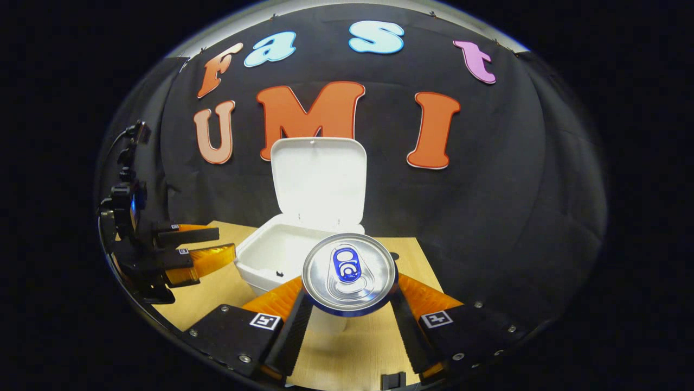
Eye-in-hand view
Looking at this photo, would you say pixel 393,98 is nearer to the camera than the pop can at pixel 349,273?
No.
